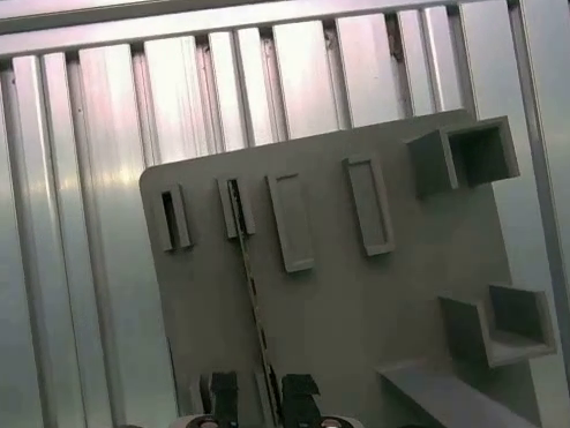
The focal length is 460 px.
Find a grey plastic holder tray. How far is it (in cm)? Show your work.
Pixel: (358, 247)
Edge pixels: (167, 326), (507, 264)
Apparent span = sqrt((507 - 167)^2 + (326 - 264)^2) = 346 px
Physical span ≈ 20.5 cm
Distance = focal length * physical span / apparent span = 460 * 20.5 / 346 = 27.3 cm
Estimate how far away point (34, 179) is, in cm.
27.3
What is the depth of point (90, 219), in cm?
27.4
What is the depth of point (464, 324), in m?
0.246
